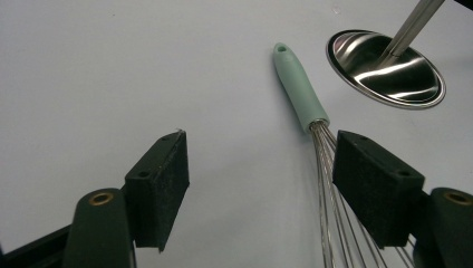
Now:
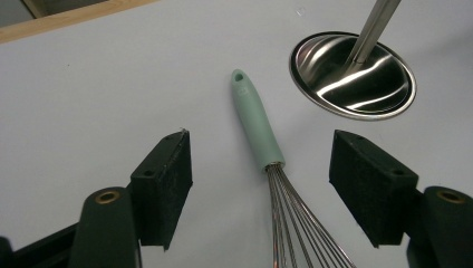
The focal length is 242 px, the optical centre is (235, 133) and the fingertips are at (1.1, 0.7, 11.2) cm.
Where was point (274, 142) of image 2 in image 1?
[318, 103]
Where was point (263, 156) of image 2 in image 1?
[307, 114]
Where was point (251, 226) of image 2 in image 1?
[290, 187]
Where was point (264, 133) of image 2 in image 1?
[308, 94]
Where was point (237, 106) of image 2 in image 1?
[279, 73]
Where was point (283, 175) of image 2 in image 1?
[329, 133]
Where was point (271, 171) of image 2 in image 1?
[315, 128]
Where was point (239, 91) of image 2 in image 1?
[283, 58]
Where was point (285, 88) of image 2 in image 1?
[322, 69]
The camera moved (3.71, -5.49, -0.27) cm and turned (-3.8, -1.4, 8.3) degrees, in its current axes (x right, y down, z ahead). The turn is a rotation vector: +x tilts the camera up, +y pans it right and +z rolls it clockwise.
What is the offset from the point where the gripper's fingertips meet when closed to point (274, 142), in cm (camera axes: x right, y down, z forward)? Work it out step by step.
In image 1: (318, 103)
Lens distortion: small
Corrected for the turn = (318, 103) rotated by (3.8, 1.4, -8.3) degrees = (319, 74)
Disparity in y = 74 - 142 = -68 px
Pixels from centre = 74 - 133 = -59 px
Depth = (focal length * move down - pixels from centre * move ahead) / disparity = (242 * (-5.49) - (-59) * (-0.27)) / (-68) = (-1328.58 - 15.93) / (-68) = -1344.51 / (-68) = 19.8 cm
Right of the camera = (x - centre x) * depth / focal length = (274 - 235) * 19.8 / 242 = 3.2 cm
Down from the camera = (y - centre y) * depth / focal length = (142 - 133) * 19.8 / 242 = 0.7 cm
Offset = (right, down, depth) - fingertips = (3.2, 0.7, 19.8) - (1.1, 0.7, 11.2) = (2.1, 0.0, 8.6) cm
Between the fingers? no
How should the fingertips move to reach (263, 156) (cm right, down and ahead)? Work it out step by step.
In image 1: (307, 114)
Lens distortion: small
Corrected for the turn = (307, 114) rotated by (3.8, 1.4, -8.3) degrees = (309, 87)
Disparity in y = 87 - 156 = -69 px
Pixels from centre = 87 - 133 = -46 px
Depth = (focal length * move down - pixels from centre * move ahead) / disparity = (242 * (-5.49) - (-46) * (-0.27)) / (-69) = (-1328.58 - 12.42) / (-69) = -1341 / (-69) = 19.4 cm
Right of the camera = (x - centre x) * depth / focal length = (263 - 235) * 19.4 / 242 = 2.2 cm
Down from the camera = (y - centre y) * depth / focal length = (156 - 133) * 19.4 / 242 = 1.8 cm
Offset = (right, down, depth) - fingertips = (2.2, 1.8, 19.4) - (1.1, 0.7, 11.2) = (1.1, 1.1, 8.2) cm
Between the fingers? no
